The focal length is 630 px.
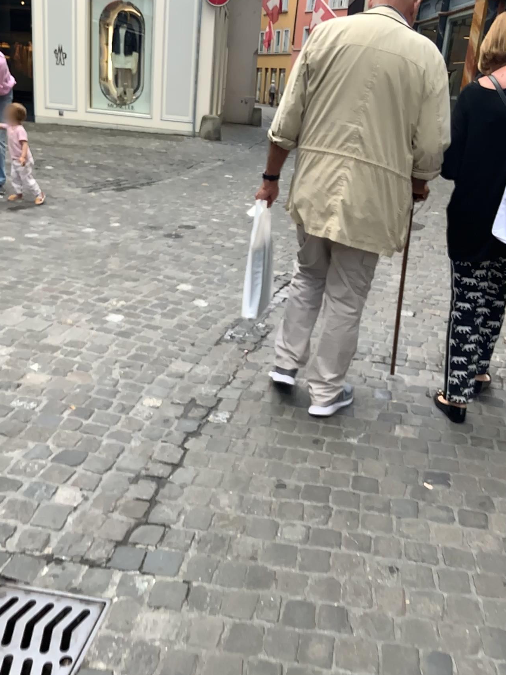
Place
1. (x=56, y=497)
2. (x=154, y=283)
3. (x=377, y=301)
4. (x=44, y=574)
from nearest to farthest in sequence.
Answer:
(x=44, y=574) → (x=56, y=497) → (x=377, y=301) → (x=154, y=283)

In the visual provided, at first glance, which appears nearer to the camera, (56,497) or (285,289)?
(56,497)

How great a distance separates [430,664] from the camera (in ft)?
4.96

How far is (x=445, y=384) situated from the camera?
2572mm

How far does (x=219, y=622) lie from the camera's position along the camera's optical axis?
1606 millimetres

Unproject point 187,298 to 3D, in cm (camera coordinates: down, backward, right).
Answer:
(-23, -384, -40)

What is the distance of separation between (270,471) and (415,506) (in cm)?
50

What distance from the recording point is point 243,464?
7.42 feet

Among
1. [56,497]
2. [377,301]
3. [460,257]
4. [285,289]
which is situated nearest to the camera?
[56,497]

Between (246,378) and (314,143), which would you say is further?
(246,378)

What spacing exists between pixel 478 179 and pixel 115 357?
1.75 meters

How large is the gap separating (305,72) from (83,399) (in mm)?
1516

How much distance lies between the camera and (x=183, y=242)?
16.1 ft

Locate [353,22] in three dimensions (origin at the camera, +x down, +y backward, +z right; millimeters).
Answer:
(-1056, -2094, 337)

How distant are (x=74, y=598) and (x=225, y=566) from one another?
408mm

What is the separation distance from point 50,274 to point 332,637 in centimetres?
301

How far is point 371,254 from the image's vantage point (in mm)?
2351

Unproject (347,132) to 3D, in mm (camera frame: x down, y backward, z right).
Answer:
(-698, -2137, 321)

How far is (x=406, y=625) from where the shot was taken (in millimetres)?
1612

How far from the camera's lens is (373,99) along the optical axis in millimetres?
2104

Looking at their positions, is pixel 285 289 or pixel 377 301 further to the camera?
pixel 377 301

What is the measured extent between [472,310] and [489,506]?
82 cm

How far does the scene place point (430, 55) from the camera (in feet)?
6.96
